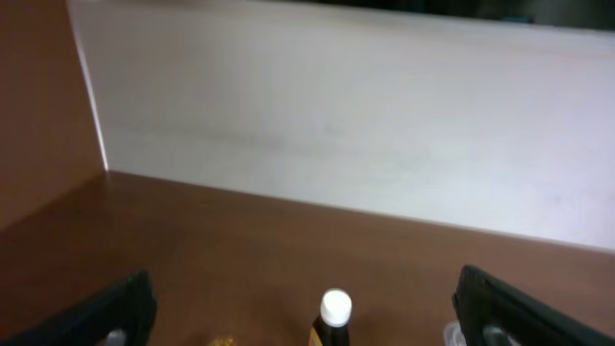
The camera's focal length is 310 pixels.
Input: For alignment with the white cap, is a left correction of the hand required? Answer yes or no.
Output: no
Input: How far ahead of the fingertips is the white cap, measured along the gripper's pointing direction, in centimeters?
Output: approximately 15.4 cm
